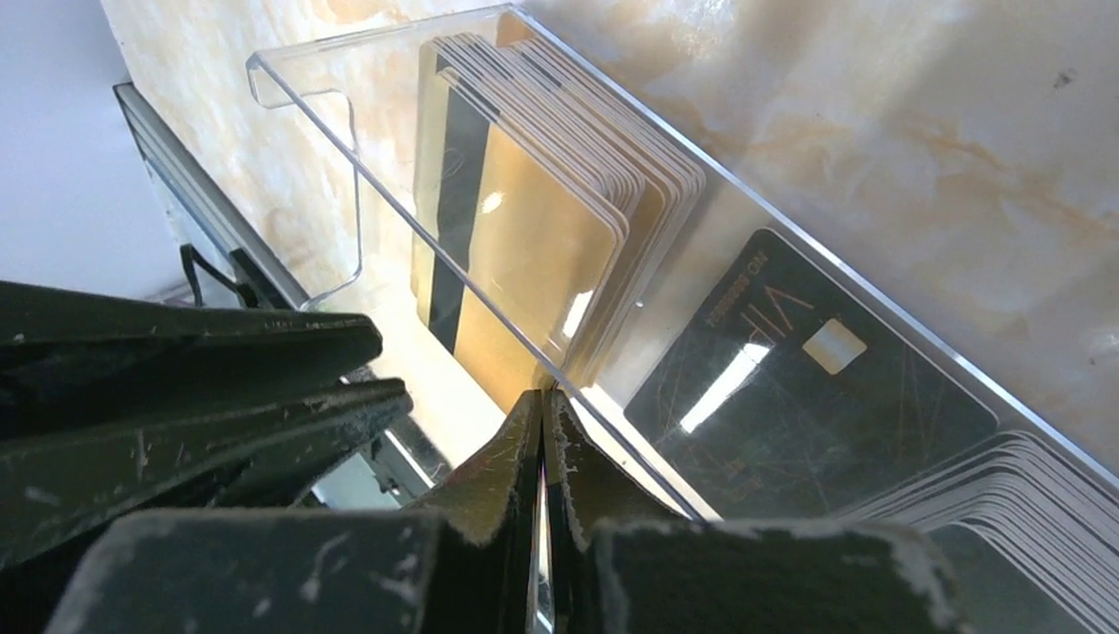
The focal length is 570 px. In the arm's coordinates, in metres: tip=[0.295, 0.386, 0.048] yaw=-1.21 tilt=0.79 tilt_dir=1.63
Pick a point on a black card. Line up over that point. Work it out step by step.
Black card: at (795, 408)
Where the gripper would land: (615, 347)
Gap right in the image: about 0.052 m
Gap up in the image: about 0.014 m, after correcting for the viewing angle (in raw pixels, the point is below the landing spot)
Image right, in the arm's axes = (cos(yaw), sin(yaw)) = (cos(-1.21), sin(-1.21)) = (0.353, -0.936)
Image up, in the arm's axes = (-sin(yaw), cos(yaw)) = (0.936, 0.353)
Move = gap right * image right + gap up * image up = 0.052 * (0.353, -0.936) + 0.014 * (0.936, 0.353) = (0.031, -0.044) m
Target = tip + move = (0.295, 0.386) + (0.031, -0.044) = (0.326, 0.342) m
Distance to move = sqrt(0.031^2 + (-0.044)^2) = 0.054 m
Lined up before moving (within 0.02 m)? 0.054 >= 0.02, so no
